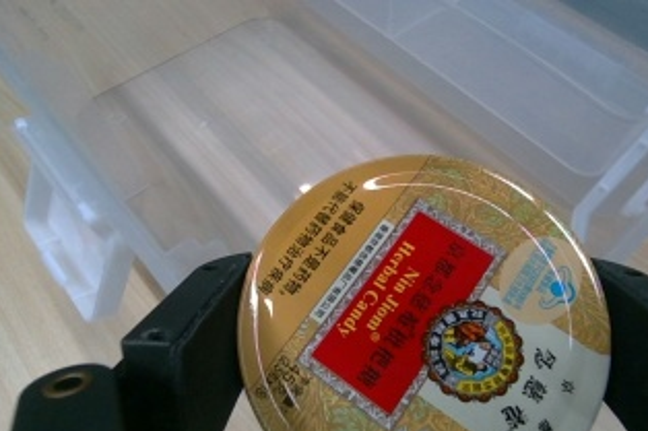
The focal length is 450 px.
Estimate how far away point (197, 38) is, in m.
0.34
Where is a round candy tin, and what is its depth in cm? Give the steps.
Location: (426, 324)
Opposite edges: (240, 324), (607, 324)
Apparent size = 607 - 240 = 367 px
Real size ≈ 6.0 cm
Distance = focal length × real size / apparent size = 450 × 6.0 / 367 = 7.4 cm
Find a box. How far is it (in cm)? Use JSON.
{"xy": [207, 102], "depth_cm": 31.2}
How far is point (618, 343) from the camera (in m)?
0.08
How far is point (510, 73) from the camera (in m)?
0.33
